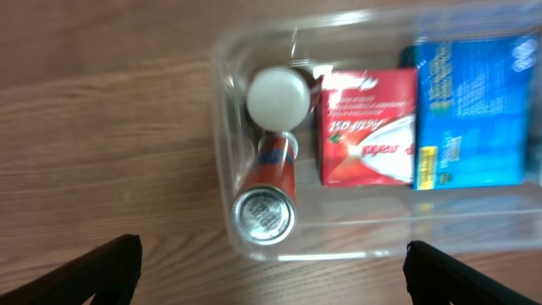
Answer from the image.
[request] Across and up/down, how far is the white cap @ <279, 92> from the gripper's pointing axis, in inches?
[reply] 0.2 right, 1.7 up
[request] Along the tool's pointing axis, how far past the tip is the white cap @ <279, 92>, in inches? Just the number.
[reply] 2.0
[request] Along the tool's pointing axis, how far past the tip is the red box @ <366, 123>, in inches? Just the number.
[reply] 4.9
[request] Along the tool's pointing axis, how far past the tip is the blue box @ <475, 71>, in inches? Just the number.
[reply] 5.2
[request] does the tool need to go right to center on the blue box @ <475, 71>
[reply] yes
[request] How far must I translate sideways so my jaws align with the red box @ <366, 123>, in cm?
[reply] 7.1 right
